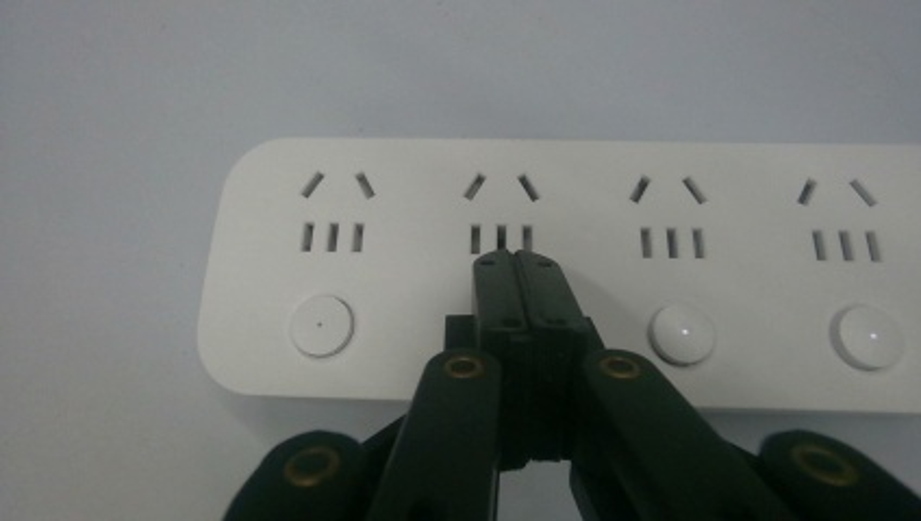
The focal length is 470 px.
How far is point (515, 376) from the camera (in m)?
0.073
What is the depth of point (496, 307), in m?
0.078
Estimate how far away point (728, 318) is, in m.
0.110
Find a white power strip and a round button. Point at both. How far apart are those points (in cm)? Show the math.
White power strip: at (733, 248), depth ≈ 11.5 cm
Round button: at (320, 324), depth ≈ 11.1 cm
Gap across the image ≈ 10.1 cm
Depth gap = 11.5 - 11.1 = 0.4 cm
Straight-line distance = √(gap across the image² + depth gap²) = √(10.1² + 0.4²) = 10.1 cm
